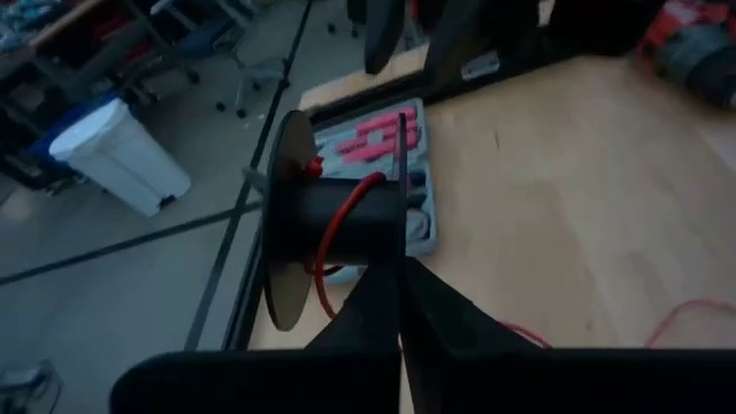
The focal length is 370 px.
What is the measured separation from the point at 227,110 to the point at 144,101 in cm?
144.7

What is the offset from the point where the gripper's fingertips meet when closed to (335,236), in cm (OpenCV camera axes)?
(-2.1, -1.1, 0.5)

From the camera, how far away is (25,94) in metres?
2.996

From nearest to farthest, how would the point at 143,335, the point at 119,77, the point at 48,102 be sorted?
the point at 143,335 → the point at 48,102 → the point at 119,77

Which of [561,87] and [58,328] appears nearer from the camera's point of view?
[561,87]

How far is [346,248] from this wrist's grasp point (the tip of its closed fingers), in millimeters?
20

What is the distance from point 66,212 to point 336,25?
109.00 inches

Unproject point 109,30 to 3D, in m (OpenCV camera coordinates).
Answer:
(-2.303, -1.589, 3.254)

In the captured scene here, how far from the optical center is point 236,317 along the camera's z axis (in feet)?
1.366

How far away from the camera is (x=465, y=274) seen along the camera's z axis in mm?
352

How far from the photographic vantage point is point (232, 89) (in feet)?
10.703

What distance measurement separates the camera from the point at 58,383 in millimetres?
1751

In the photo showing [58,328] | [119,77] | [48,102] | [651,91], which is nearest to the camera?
[651,91]

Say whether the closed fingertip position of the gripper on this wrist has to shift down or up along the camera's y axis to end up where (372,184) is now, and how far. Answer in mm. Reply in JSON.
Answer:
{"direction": "up", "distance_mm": 27}

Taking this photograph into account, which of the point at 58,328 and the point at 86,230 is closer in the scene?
the point at 58,328

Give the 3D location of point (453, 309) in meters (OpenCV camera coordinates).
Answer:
(0.016, 0.019, 0.072)

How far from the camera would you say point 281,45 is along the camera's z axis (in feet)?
11.052

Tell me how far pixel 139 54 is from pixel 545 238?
4.273m

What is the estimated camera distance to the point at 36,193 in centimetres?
364.3

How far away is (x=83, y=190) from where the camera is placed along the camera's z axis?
3199 mm

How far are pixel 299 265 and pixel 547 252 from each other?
279 millimetres

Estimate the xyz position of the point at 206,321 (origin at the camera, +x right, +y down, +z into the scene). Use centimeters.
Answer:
(-71.5, 48.6, 161.6)

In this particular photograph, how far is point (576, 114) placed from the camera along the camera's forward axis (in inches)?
16.54

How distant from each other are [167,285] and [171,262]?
161mm

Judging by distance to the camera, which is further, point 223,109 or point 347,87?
point 223,109

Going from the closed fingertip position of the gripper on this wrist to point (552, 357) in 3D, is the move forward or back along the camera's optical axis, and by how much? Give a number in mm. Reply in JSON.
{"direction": "back", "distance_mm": 73}

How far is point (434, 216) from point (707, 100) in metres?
0.289
